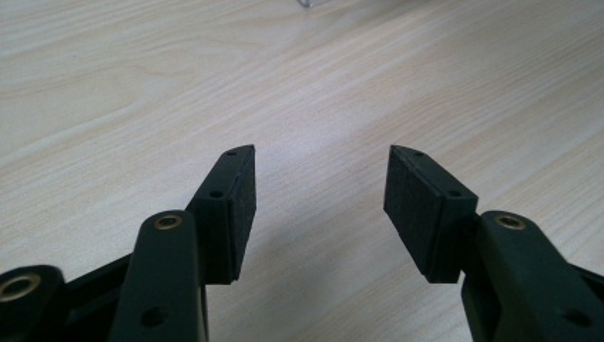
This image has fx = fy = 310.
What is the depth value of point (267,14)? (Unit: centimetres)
17.8 cm.

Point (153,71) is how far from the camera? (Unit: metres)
0.157 m.

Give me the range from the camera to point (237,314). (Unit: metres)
0.111 m.

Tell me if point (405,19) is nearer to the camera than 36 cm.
Yes.

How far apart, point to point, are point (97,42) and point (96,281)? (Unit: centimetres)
15.2 cm.

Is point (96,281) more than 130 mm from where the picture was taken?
No.

